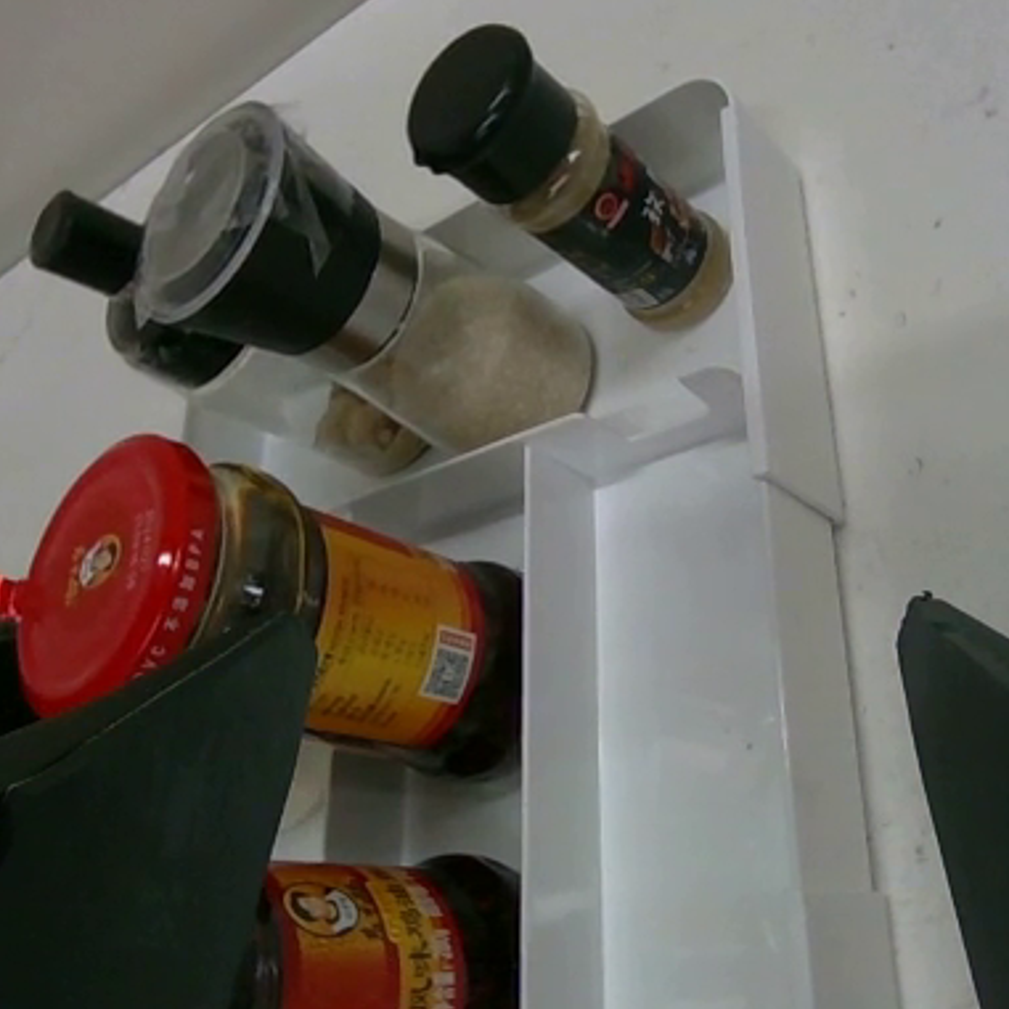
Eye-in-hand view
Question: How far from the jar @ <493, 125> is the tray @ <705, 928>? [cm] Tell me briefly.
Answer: The distance separating the tray @ <705, 928> and the jar @ <493, 125> is roughly 20.7 cm.

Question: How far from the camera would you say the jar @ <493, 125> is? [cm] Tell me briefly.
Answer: From where the picture was taken, the jar @ <493, 125> is about 25.5 cm away.

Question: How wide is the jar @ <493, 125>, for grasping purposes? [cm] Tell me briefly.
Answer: The jar @ <493, 125> has a width of 3.5 cm.

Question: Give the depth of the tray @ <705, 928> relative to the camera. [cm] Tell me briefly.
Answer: The tray @ <705, 928> sits 26.3 cm from the camera.

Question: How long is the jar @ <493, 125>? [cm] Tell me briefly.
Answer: In real life, the jar @ <493, 125> is about 10.8 cm long.

